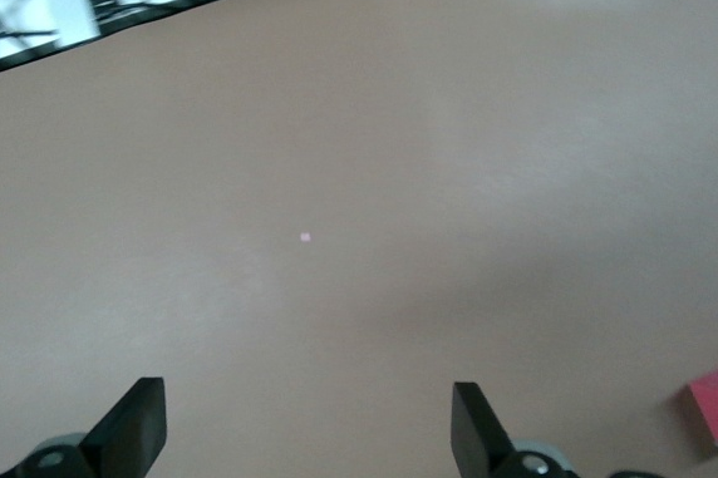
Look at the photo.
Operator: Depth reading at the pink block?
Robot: The estimated depth of the pink block from the camera is 422 millimetres.
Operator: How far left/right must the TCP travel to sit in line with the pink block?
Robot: With respect to the gripper tips, the lateral displacement of the pink block is 338 millimetres to the right.
